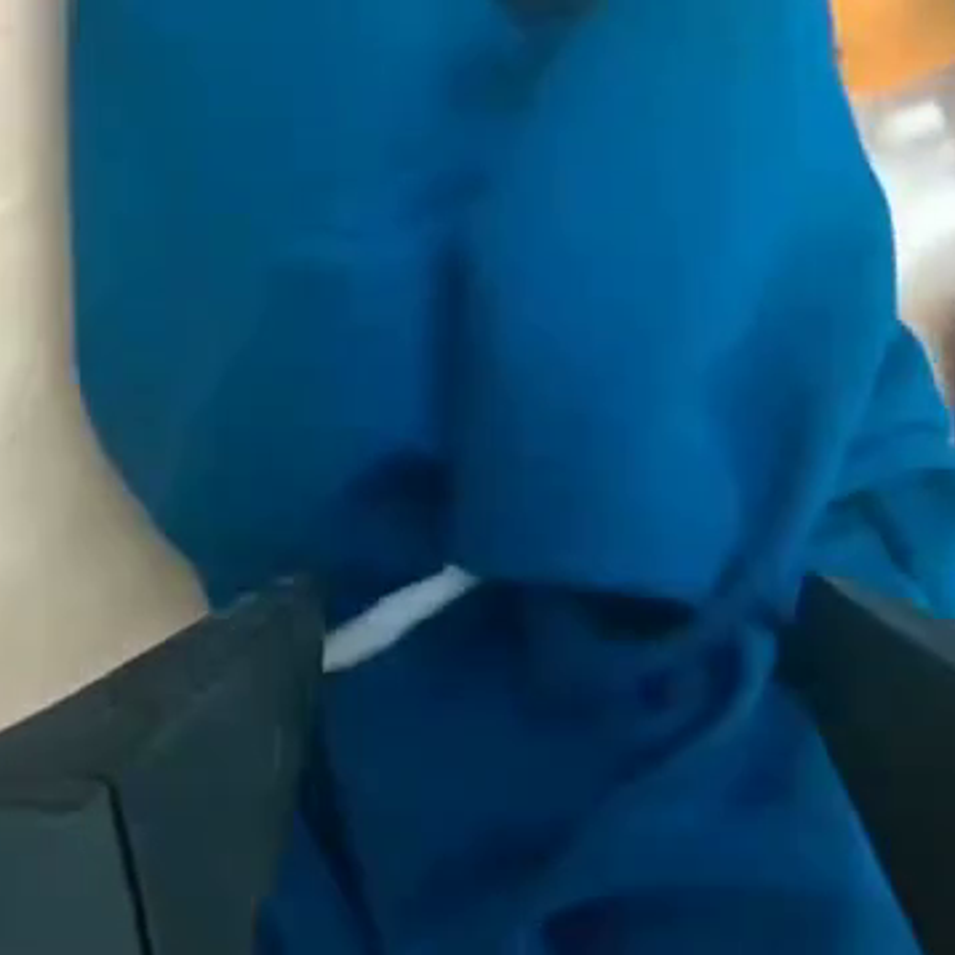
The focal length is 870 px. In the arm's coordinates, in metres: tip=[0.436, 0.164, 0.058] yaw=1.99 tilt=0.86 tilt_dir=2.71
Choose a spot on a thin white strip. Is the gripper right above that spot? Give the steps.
Thin white strip: pixel (398, 620)
Where the gripper would land: (542, 625)
Error right in the image ≈ -0.008 m
Error up in the image ≈ 0.000 m
Image right, in the arm's axes = (cos(yaw), sin(yaw)) = (cos(1.99), sin(1.99)) = (-0.407, 0.913)
Image up, in the arm's axes = (-sin(yaw), cos(yaw)) = (-0.913, -0.407)
Move = error right * image right + error up * image up = -0.008 * (-0.407, 0.913) + 0.000 * (-0.913, -0.407) = (0.003, -0.007) m
Target = tip + move = (0.436, 0.164) + (0.003, -0.007) = (0.439, 0.157) m
Distance to move = sqrt(0.003^2 + (-0.007)^2) = 0.008 m
Lined up (within 0.02 m)? 0.008 < 0.02, so yes
